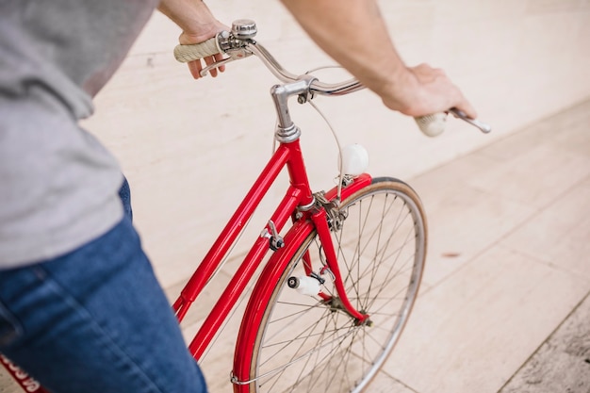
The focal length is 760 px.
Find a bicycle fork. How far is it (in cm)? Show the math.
Position in the image: (334, 270)
Endpoints: (312, 212), (357, 325)
Apparent size = √((357 - 312)² + (325 - 212)²) = 122 px
True size ≈ 25.7 cm
Depth = focal length × true size / apparent size = 760 × 25.7 / 122 = 160.1 cm
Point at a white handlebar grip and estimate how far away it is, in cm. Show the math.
Position in the image: (196, 51)
Endpoints: (174, 56), (218, 46)
Apparent size = √((218 - 174)² + (56 - 46)²) = 45 px
True size ≈ 8.6 cm
Depth = focal length × true size / apparent size = 760 × 8.6 / 45 = 145.2 cm
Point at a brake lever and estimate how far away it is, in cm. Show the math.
Position in the image: (228, 59)
Endpoints: (200, 73), (247, 50)
Apparent size = √((247 - 200)² + (73 - 50)²) = 52 px
True size ≈ 10.0 cm
Depth = focal length × true size / apparent size = 760 × 10.0 / 52 = 146.2 cm
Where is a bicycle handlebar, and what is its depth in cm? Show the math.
Position in the image: (248, 48)
Endpoints: (177, 45), (488, 130)
Apparent size = √((488 - 177)² + (130 - 45)²) = 322 px
True size ≈ 60.0 cm
Depth = focal length × true size / apparent size = 760 × 60.0 / 322 = 141.6 cm
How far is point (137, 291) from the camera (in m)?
1.093
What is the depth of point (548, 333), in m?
2.160
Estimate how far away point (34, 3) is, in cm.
98.4
